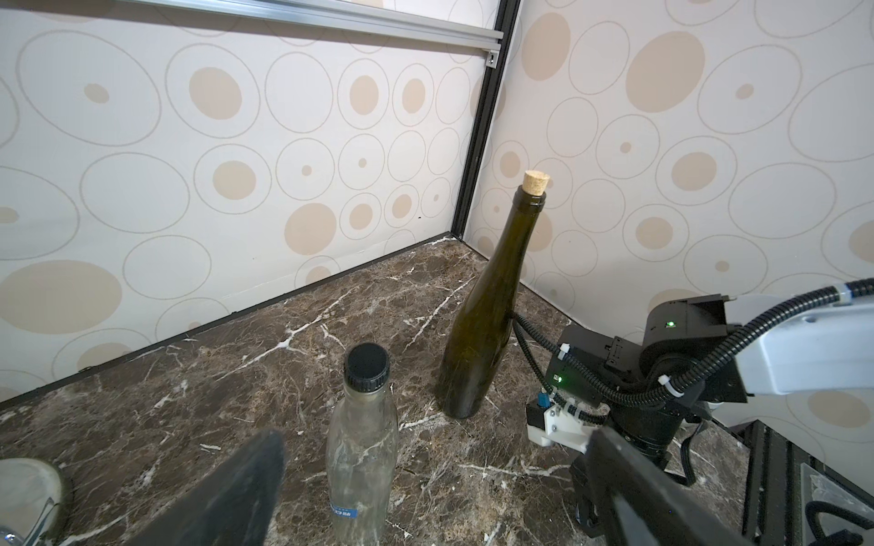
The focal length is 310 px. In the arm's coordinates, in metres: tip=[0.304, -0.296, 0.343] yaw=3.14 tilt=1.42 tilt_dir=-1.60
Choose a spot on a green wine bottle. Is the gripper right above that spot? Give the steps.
Green wine bottle: at (478, 331)
Spot straight below the gripper: below the image
Offset right in the image ≈ 0.080 m
Offset up in the image ≈ 0.206 m
Image right, in the arm's axes = (cos(yaw), sin(yaw)) = (cos(3.14), sin(3.14)) = (-1.000, 0.002)
Image up, in the arm's axes = (-sin(yaw), cos(yaw)) = (-0.002, -1.000)
Move = offset right · image right + offset up · image up = 0.080 · (-1.000, 0.002) + 0.206 · (-0.002, -1.000) = (-0.080, -0.206) m
Goal = tip + move = (0.304, -0.296) + (-0.080, -0.206) = (0.224, -0.502) m
Distance to move = √((-0.080)² + (-0.206)²) = 0.221 m
Lined up (within 0.02 m)? 0.221 ≥ 0.02, so no
